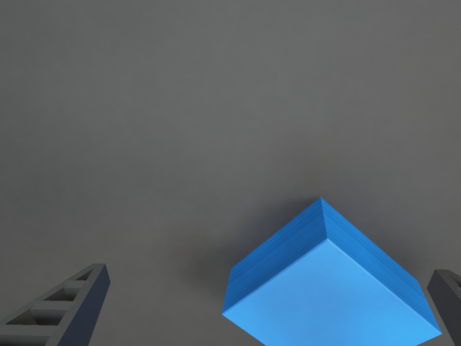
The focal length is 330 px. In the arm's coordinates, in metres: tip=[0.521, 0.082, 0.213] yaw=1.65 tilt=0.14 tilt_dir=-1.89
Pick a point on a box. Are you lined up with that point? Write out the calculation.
Box: at (326, 288)
Spot straight below the gripper: (277, 145)
Offset right in the picture ≈ 0.035 m
Offset up in the picture ≈ -0.073 m
Picture right, in the arm's axes = (cos(yaw), sin(yaw)) = (cos(1.65), sin(1.65)) = (-0.079, 0.997)
Picture up, in the arm's axes = (-sin(yaw), cos(yaw)) = (-0.997, -0.079)
Move = offset right × picture right + offset up × picture up = 0.035 × (-0.079, 0.997) + (-0.073) × (-0.997, -0.079) = (0.070, 0.041) m
Goal = tip + move = (0.521, 0.082) + (0.070, 0.041) = (0.591, 0.123) m
Length of the move = √(0.070² + 0.041²) = 0.081 m
Lined up (within 0.02 m)? 0.081 ≥ 0.02, so no
